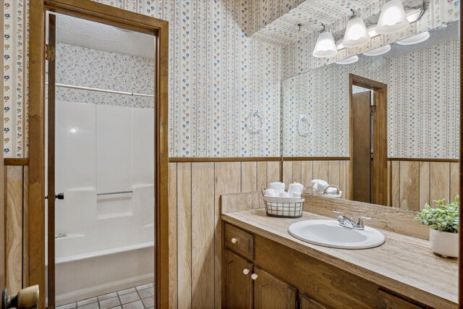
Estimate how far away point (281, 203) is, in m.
1.79
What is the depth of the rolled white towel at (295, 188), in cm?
190.8
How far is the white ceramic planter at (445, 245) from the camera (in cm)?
108.7
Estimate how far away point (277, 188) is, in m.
1.99
